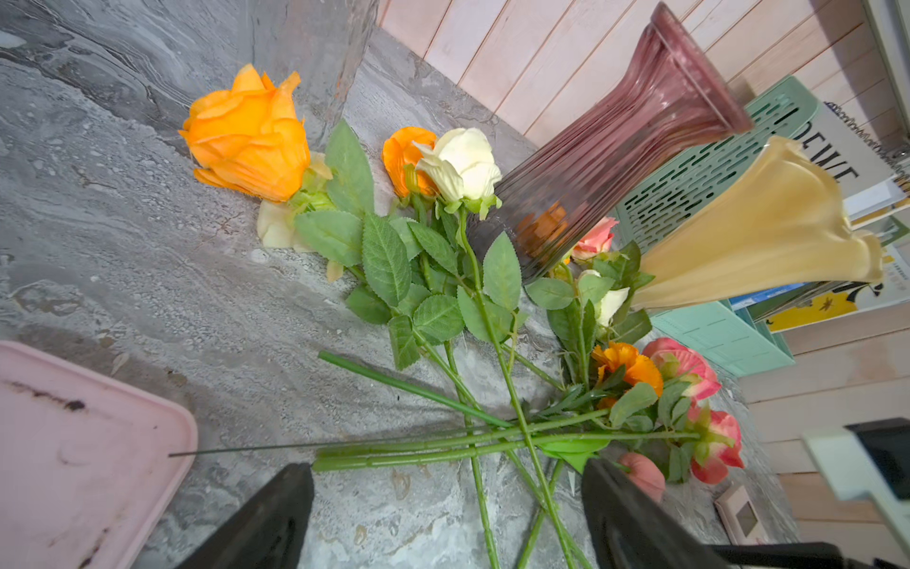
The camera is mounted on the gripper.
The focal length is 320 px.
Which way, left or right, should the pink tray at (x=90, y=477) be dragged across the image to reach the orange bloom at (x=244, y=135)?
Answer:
right
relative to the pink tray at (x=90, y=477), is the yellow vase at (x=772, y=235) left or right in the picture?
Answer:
right
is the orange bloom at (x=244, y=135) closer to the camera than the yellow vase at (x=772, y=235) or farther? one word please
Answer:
closer
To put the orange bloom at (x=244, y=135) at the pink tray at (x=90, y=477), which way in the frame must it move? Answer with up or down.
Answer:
down
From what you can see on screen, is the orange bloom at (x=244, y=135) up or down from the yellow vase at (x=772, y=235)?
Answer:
up
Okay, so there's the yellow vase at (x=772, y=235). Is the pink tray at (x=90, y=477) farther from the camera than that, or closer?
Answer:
closer
